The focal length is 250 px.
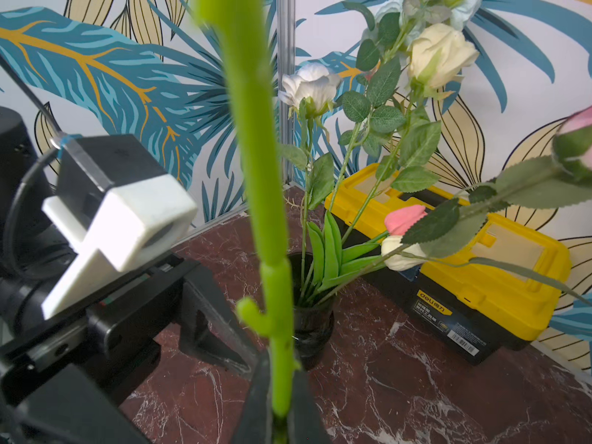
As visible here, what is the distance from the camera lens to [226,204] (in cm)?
78.1

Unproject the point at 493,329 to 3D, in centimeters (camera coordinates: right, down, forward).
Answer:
(27.6, 14.2, 37.6)

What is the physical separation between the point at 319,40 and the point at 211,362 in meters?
0.661

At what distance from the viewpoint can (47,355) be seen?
4.03 inches

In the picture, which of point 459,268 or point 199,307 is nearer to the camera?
point 199,307

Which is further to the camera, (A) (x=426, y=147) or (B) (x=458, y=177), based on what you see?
(B) (x=458, y=177)

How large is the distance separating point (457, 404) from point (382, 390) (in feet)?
0.365

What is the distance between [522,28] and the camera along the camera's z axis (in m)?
0.365

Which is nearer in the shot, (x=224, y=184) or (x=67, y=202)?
(x=67, y=202)

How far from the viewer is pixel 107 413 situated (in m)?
0.096

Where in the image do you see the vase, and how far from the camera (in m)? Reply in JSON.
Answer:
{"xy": [312, 330], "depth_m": 0.359}

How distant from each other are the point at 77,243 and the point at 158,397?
40.8 cm

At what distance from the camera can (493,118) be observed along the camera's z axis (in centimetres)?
42.9

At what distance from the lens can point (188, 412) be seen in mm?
376

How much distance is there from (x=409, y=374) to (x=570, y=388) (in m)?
0.246

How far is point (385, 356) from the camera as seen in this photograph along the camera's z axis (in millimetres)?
453

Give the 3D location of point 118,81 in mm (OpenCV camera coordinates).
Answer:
(-343, -252, 451)

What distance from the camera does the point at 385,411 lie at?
1.298 feet
